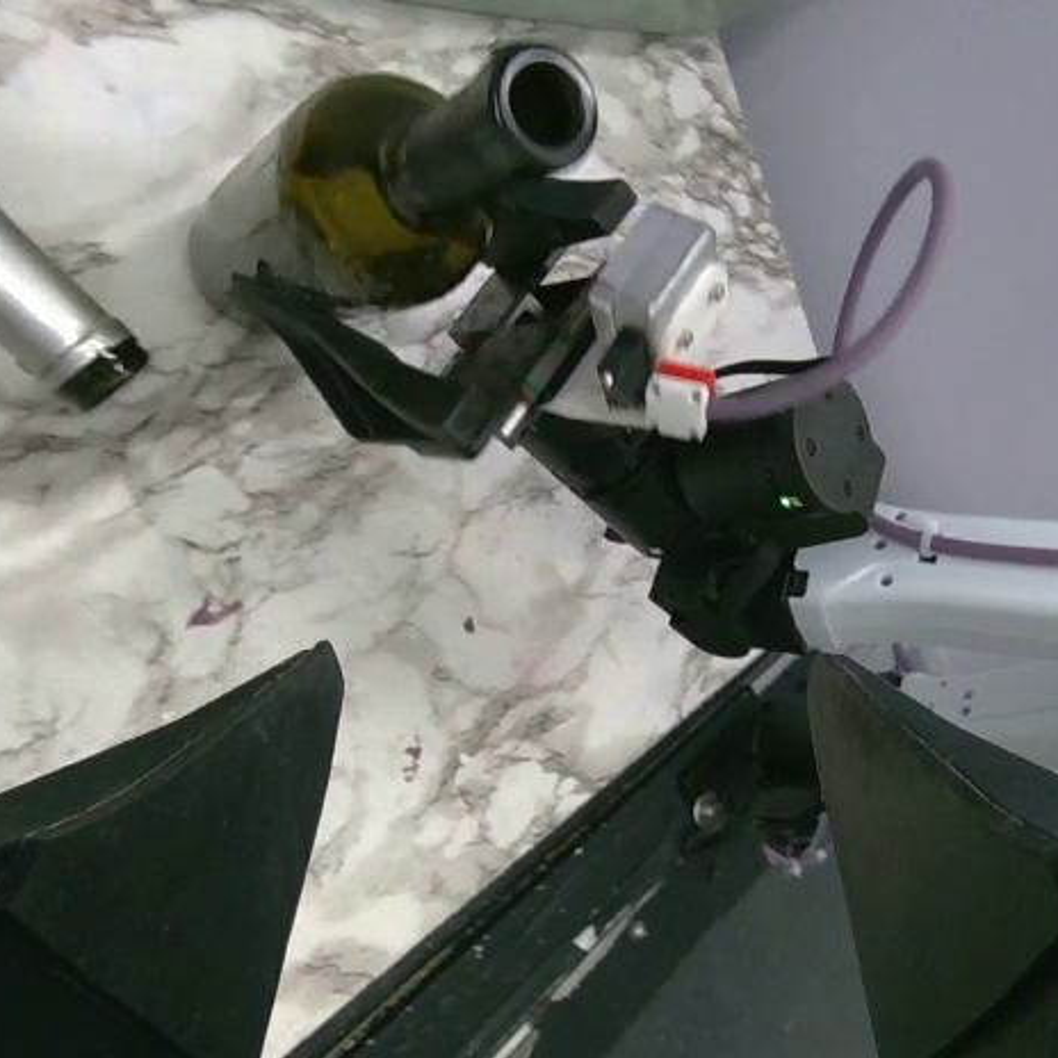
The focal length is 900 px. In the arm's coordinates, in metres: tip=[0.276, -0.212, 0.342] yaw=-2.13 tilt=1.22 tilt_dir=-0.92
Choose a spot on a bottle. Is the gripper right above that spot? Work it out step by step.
Bottle: at (361, 199)
Going straight down, the gripper lands at: (75, 710)
Error right in the picture ~ 0.014 m
Error up in the picture ~ 0.149 m
Picture right, in the arm's axes = (cos(yaw), sin(yaw)) = (cos(-2.13), sin(-2.13)) = (-0.531, -0.848)
Picture up, in the arm's axes = (-sin(yaw), cos(yaw)) = (0.848, -0.531)
Move = error right * picture right + error up * picture up = 0.014 * (-0.531, -0.848) + 0.149 * (0.848, -0.531) = (0.119, -0.091) m
Goal = tip + move = (0.276, -0.212) + (0.119, -0.091) = (0.395, -0.303) m
Length of the move = sqrt(0.119**2 + (-0.091)**2) = 0.150 m
Lined up (within 0.02 m)? 0.150 >= 0.02, so no
